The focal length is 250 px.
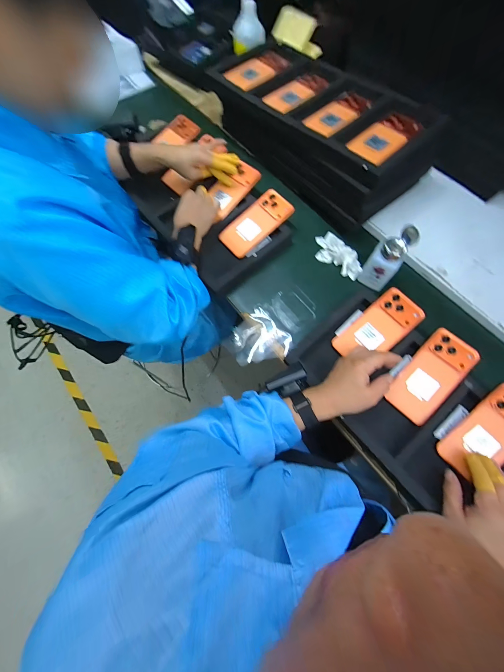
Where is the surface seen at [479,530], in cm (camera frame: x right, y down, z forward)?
(29.4, 25.2, 32.8)

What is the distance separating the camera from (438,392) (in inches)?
17.28

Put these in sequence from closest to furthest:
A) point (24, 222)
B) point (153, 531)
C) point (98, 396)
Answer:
point (153, 531) < point (24, 222) < point (98, 396)

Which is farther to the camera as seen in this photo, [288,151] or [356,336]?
[288,151]

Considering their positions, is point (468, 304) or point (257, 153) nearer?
point (468, 304)

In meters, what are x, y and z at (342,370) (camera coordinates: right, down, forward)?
(0.140, 0.053, 0.391)

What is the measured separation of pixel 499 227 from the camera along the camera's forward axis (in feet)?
1.86

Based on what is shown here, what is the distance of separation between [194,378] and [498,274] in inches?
43.20

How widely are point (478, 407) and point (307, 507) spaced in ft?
1.25

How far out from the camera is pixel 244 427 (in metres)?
0.35

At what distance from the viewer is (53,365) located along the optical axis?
119.7 centimetres

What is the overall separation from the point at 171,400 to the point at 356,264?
38.71 inches

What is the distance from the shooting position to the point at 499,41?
684 mm

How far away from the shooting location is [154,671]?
0.423 feet

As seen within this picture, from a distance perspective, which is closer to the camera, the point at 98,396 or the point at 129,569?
the point at 129,569

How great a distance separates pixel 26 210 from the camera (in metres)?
0.25

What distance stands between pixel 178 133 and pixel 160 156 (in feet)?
0.56

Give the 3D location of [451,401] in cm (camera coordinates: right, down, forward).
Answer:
(34.7, 11.4, 44.2)

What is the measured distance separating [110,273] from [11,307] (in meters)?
0.14

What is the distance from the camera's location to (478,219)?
1.917 ft

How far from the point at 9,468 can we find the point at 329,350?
1412mm

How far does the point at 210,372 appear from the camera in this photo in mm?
1224

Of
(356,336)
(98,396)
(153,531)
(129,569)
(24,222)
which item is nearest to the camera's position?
(129,569)
